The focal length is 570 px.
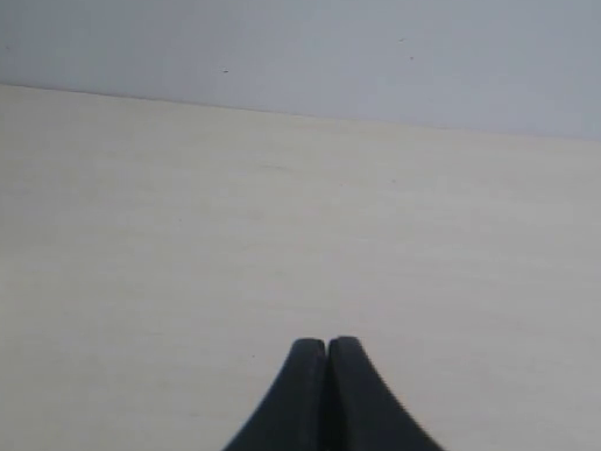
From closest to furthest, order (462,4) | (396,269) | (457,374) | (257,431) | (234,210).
1. (257,431)
2. (457,374)
3. (396,269)
4. (234,210)
5. (462,4)

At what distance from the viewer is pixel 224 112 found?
0.679 m

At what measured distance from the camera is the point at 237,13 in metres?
0.640

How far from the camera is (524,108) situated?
66.1 centimetres

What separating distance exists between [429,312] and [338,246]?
0.318 feet

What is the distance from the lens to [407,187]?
1.835ft

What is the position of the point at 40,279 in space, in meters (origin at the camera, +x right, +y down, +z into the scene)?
(-0.182, 0.037, 0.412)

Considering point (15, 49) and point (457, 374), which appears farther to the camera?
point (15, 49)

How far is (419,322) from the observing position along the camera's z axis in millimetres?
399

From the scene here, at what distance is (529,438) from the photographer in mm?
325

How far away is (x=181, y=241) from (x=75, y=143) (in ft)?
0.663

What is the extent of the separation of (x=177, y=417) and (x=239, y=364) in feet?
0.164

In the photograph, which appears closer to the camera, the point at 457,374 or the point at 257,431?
the point at 257,431

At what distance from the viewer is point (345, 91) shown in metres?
0.671

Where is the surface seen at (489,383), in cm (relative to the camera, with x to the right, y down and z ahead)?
(11.8, 9.9, 35.7)

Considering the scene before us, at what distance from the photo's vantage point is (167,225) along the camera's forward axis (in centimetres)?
47.7

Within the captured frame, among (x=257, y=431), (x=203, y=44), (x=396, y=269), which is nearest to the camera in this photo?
(x=257, y=431)

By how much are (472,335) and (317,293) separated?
11.2cm

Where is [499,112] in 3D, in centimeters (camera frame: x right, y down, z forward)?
(23.3, -13.2, 66.7)

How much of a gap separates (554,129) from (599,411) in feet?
1.361

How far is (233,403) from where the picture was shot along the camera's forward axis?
1.091 feet

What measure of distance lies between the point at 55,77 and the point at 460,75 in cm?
47.5

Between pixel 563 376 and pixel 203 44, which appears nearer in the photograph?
pixel 563 376
